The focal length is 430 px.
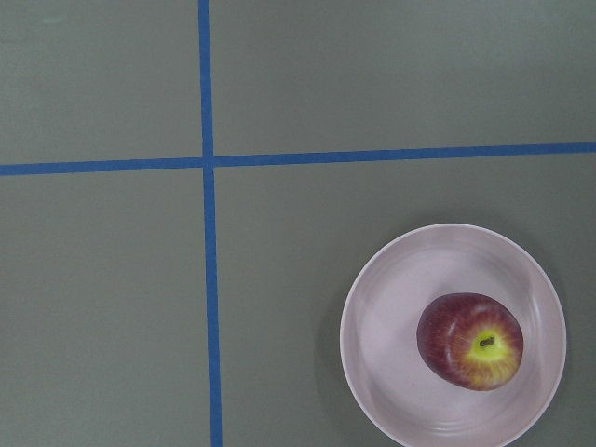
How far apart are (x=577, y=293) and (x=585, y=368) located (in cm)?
7.0

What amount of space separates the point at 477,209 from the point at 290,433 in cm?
27.3

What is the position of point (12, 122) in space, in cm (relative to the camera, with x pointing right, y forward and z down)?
(-27.0, 40.6, -9.7)

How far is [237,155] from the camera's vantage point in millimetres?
411

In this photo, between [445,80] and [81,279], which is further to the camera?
[445,80]

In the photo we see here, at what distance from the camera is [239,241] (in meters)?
0.405

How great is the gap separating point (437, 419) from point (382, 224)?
18.4cm

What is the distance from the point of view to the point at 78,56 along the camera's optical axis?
413mm

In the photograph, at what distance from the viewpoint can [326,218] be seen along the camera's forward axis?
0.409 meters

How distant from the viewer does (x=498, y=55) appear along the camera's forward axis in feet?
1.399

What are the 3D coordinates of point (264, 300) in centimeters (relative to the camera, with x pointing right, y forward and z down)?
(-3.1, 40.1, 7.0)

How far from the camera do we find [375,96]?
1.376ft

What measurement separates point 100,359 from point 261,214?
0.197 metres

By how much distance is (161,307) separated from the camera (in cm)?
39.7

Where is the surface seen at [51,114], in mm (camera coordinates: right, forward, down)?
(-233, 408, -105)

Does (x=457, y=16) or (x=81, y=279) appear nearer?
(x=81, y=279)

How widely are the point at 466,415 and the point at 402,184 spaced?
0.220 metres

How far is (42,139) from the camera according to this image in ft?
1.332

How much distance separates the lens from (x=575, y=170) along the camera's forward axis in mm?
420

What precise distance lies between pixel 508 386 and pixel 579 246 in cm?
15.0
